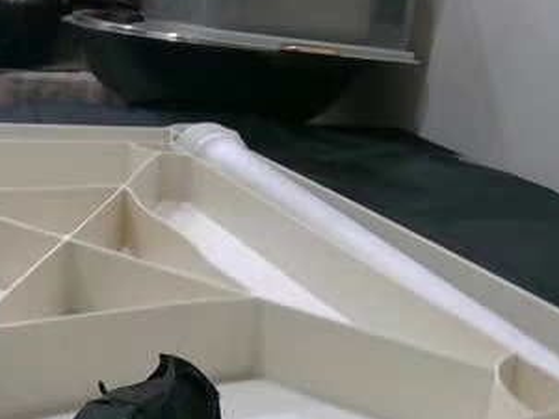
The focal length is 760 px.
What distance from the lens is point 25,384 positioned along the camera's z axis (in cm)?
27.4

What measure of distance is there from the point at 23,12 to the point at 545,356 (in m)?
1.041

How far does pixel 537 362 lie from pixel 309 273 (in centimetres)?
15.8

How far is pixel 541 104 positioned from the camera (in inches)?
29.69

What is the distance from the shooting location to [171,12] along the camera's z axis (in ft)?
3.059

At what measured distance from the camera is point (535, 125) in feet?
2.499

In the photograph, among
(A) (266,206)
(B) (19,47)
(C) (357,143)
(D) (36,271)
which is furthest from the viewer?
(B) (19,47)

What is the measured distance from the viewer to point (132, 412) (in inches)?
3.33

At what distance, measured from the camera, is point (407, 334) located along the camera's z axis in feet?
1.076

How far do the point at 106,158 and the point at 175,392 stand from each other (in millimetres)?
462

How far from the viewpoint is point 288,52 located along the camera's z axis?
0.858 m

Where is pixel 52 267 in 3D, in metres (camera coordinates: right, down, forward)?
(-0.094, 0.026, 0.338)

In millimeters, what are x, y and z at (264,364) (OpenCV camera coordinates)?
(-6, 63, 309)

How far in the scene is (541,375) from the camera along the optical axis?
262 millimetres

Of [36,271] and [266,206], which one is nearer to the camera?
[36,271]

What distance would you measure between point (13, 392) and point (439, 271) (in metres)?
0.197

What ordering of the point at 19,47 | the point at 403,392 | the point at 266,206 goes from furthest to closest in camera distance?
the point at 19,47 → the point at 266,206 → the point at 403,392

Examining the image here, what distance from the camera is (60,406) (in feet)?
0.914

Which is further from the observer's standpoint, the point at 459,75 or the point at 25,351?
the point at 459,75

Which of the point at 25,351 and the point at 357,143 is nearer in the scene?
the point at 25,351

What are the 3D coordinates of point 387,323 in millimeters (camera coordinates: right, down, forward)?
(49, 53, 342)

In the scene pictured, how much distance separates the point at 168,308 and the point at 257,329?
3.7cm

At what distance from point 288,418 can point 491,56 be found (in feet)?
2.100
